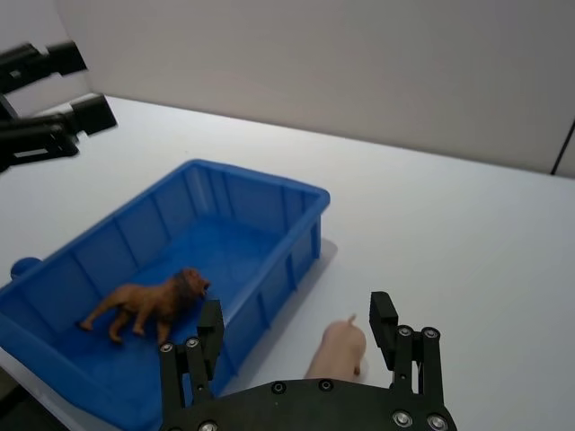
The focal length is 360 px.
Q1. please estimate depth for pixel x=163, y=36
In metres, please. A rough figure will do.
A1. Close to 0.65 metres.

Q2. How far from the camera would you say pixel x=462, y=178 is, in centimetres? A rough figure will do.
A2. That's 45 centimetres.

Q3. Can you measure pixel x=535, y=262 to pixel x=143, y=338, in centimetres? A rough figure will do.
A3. I get 36 centimetres.

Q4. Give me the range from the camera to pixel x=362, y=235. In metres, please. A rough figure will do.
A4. Around 0.38 metres.

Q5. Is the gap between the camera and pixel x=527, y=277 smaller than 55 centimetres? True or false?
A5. true

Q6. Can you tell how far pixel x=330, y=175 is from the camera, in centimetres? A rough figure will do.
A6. Its depth is about 48 centimetres.

